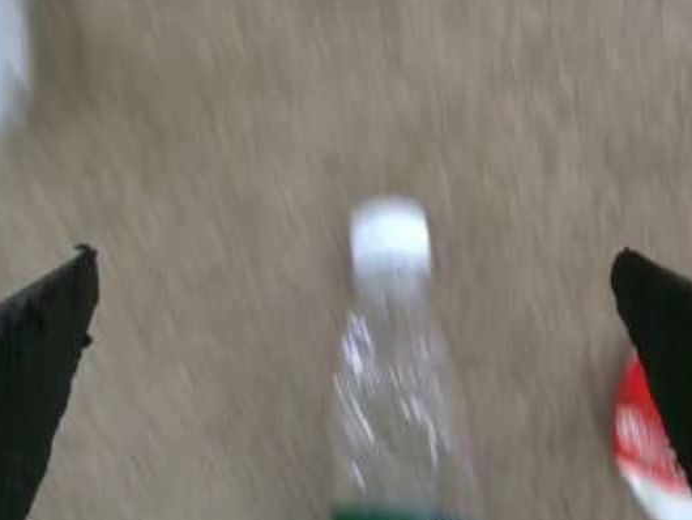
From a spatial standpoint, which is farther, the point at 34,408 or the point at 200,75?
the point at 200,75

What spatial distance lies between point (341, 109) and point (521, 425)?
14.1 cm

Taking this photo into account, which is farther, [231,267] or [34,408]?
[231,267]

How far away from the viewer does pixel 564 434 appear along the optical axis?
30.4 centimetres

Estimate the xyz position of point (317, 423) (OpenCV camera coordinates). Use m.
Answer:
(-0.014, 0.055, 0.282)

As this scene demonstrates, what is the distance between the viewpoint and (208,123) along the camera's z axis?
0.957ft

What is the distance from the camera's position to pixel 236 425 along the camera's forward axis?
10.81 inches

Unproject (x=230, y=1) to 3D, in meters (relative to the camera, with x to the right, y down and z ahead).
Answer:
(-0.057, -0.093, 0.303)

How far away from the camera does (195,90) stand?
29.3 cm

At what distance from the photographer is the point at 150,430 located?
266 mm

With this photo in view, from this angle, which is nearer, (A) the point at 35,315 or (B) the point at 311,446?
(A) the point at 35,315

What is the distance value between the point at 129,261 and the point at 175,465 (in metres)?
0.070

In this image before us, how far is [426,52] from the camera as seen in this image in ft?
1.049

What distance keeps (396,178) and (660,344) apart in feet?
0.655

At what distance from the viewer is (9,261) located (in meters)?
0.264

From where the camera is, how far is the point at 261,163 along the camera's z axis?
0.294 metres

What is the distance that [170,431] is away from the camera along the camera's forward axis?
0.879ft

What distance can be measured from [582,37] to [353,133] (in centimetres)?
13.2

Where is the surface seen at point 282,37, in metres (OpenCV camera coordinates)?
(-0.032, -0.081, 0.306)

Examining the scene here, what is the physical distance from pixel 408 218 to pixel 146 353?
12.8 centimetres

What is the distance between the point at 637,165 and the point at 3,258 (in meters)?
0.308
